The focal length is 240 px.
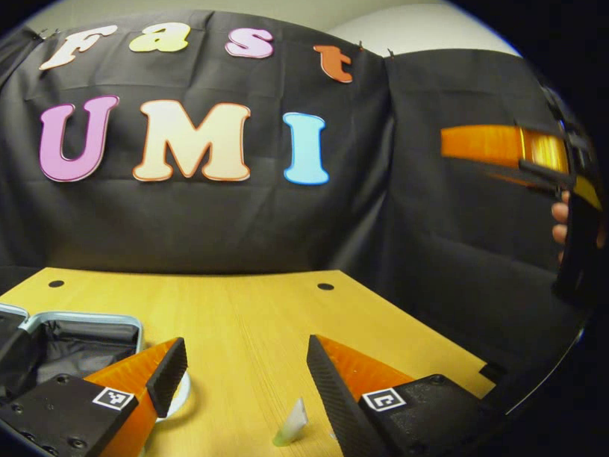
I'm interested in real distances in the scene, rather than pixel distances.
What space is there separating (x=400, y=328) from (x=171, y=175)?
767mm

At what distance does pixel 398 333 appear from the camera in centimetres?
49.8

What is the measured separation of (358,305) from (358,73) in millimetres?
994

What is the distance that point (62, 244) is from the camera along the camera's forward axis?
451 mm

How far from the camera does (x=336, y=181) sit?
32.43 inches

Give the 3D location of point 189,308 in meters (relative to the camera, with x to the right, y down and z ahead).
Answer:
(-0.256, 0.209, 0.473)

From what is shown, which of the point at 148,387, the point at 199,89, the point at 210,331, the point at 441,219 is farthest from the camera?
the point at 441,219

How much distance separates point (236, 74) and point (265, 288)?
76.8cm

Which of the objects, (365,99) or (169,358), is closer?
(169,358)

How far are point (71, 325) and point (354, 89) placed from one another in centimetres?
116.6

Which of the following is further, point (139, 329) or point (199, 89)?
point (199, 89)

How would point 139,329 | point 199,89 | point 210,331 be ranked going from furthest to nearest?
point 199,89 → point 210,331 → point 139,329

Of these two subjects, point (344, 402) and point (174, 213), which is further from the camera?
point (174, 213)

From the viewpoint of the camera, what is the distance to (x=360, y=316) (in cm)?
56.1

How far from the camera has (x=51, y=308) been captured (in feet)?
0.908

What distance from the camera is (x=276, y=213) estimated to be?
0.752 meters

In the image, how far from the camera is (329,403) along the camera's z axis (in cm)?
8.4

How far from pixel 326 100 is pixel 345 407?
91.8 centimetres

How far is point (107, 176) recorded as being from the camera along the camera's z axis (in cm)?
48.6

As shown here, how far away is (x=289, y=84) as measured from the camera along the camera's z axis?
2.236ft

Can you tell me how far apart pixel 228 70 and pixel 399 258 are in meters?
0.978

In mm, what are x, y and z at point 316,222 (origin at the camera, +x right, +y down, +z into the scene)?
(41, -25, 827)

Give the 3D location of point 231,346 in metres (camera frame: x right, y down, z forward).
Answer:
(-0.121, 0.243, 0.366)
